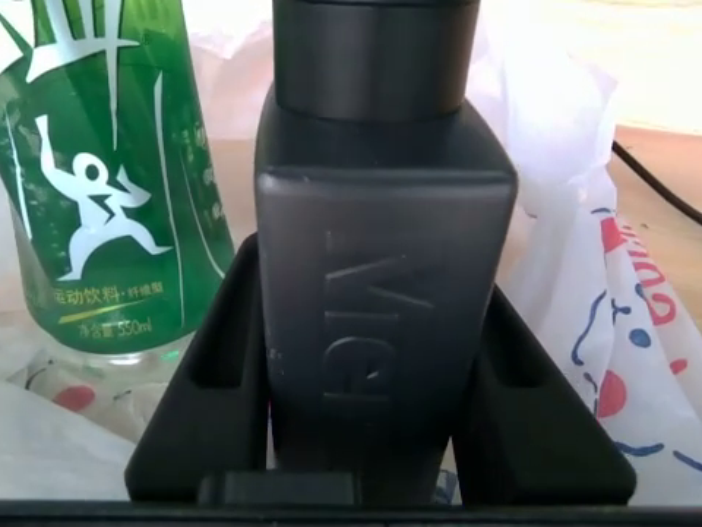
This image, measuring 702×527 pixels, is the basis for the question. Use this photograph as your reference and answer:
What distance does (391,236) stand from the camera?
2.50 inches

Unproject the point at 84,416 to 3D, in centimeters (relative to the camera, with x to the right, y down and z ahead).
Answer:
(-8.0, 4.6, 13.8)

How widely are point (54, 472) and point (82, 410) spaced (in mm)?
21

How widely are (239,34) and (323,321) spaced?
175mm

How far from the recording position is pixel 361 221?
6.3cm

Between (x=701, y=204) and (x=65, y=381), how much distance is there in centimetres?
35.1

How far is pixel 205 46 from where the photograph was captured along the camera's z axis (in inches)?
8.07

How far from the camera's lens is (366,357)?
3.02 inches

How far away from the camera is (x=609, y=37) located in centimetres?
37.4

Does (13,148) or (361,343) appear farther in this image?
(13,148)

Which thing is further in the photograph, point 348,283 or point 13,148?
point 13,148

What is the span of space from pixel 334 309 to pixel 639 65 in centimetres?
41.1

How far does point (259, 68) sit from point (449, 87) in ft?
0.56

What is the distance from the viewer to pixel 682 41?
36.4cm

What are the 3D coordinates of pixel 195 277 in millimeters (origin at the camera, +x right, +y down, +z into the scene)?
(-48, 4, 144)

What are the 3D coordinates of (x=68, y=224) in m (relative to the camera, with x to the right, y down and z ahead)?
(-0.075, -0.010, 0.121)

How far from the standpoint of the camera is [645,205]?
292 millimetres

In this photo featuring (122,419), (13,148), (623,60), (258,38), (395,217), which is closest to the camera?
(395,217)

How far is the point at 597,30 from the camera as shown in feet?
1.22

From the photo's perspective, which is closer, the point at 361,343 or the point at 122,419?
the point at 361,343

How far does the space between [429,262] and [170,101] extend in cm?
8.9

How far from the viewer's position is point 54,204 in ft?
0.39

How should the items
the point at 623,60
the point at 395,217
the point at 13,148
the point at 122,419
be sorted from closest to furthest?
the point at 395,217 < the point at 13,148 < the point at 122,419 < the point at 623,60
